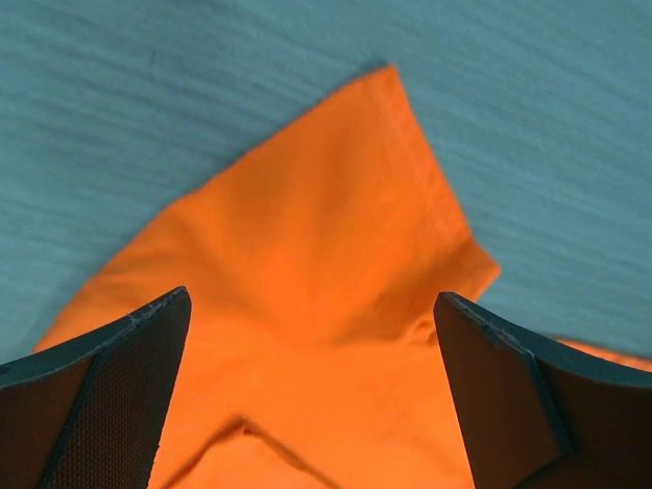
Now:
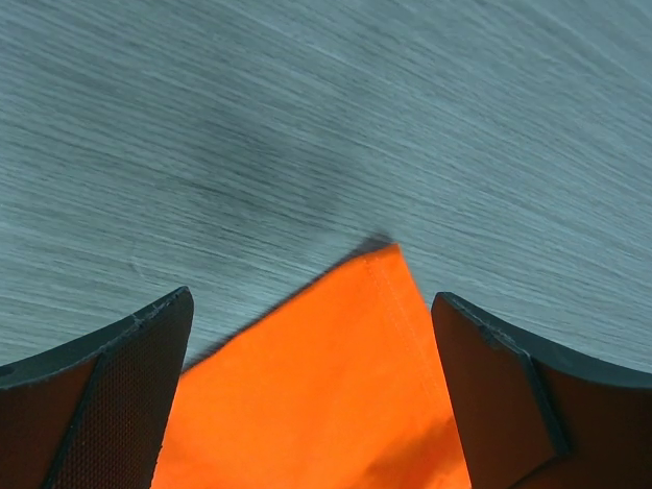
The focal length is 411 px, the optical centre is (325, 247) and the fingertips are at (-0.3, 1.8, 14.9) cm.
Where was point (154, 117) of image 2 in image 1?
out of view
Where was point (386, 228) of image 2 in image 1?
[381, 53]
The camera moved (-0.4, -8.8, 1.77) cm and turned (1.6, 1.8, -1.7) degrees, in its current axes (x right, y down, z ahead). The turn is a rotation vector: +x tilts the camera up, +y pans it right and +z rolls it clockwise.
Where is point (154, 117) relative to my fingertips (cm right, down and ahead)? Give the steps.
In image 1: out of view, so can't triangulate
Depth by eye: about 16.5 cm
Right of the camera = (x - centre x) * depth / focal length = (154 - 325) * 16.5 / 411 = -6.9 cm
Down from the camera = (y - centre y) * depth / focal length = (117 - 247) * 16.5 / 411 = -5.2 cm
From the fingertips = (right, down, depth) - fingertips = (-6.9, -5.2, 16.5) - (-0.3, 1.8, 14.9) = (-6.6, -7.0, 1.6) cm
Between the fingers? no
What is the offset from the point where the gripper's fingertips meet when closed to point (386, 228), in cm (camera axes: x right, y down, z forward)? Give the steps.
In image 1: (381, 53)
Lens distortion: small
Corrected for the turn = (381, 53) rotated by (-1.6, -1.8, 1.7) degrees = (373, 69)
Disparity in y = 69 - 228 = -159 px
Pixels from centre = 69 - 247 = -178 px
Depth = (focal length * move down - pixels from centre * move ahead) / disparity = (411 * (-8.8) - (-178) * 1.77) / (-159) = (-3616.8 - (-315.06)) / (-159) = -3301.74 / (-159) = 20.8 cm
Right of the camera = (x - centre x) * depth / focal length = (386 - 325) * 20.8 / 411 = 3.1 cm
Down from the camera = (y - centre y) * depth / focal length = (228 - 247) * 20.8 / 411 = -1.0 cm
From the fingertips = (right, down, depth) - fingertips = (3.1, -1.0, 20.8) - (-0.3, 1.8, 14.9) = (3.4, -2.8, 5.9) cm
Between the fingers? no
